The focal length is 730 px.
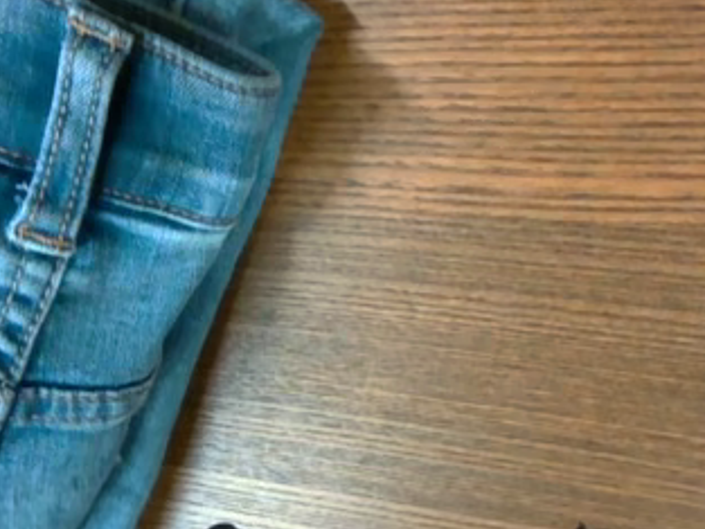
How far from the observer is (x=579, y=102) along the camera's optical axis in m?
0.16

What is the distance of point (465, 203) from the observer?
0.18 meters

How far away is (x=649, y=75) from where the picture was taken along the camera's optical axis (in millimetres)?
158

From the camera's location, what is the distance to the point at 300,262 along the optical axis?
0.20 meters

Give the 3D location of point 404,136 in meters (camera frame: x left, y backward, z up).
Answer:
(-0.013, -0.180, 0.031)

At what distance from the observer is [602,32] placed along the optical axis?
16.0cm

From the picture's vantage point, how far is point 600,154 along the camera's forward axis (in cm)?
16.5

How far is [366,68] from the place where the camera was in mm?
180

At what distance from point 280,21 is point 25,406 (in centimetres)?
10.7

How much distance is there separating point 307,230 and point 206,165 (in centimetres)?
3.9

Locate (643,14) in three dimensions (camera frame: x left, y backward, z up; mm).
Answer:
(-64, -156, 55)

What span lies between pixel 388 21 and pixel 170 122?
57 millimetres

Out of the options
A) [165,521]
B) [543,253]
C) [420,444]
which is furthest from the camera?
[165,521]

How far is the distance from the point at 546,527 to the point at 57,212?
142 mm

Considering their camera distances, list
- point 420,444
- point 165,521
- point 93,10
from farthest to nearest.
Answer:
point 165,521 → point 420,444 → point 93,10

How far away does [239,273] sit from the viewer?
203 mm

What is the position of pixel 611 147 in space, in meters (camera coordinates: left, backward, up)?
(-0.059, -0.164, 0.027)

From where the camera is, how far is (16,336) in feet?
0.56

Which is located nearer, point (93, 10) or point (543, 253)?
point (93, 10)

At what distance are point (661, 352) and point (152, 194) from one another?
123 mm

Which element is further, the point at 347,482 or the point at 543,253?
the point at 347,482

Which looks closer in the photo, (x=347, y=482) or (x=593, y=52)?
(x=593, y=52)

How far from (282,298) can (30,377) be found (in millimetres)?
64
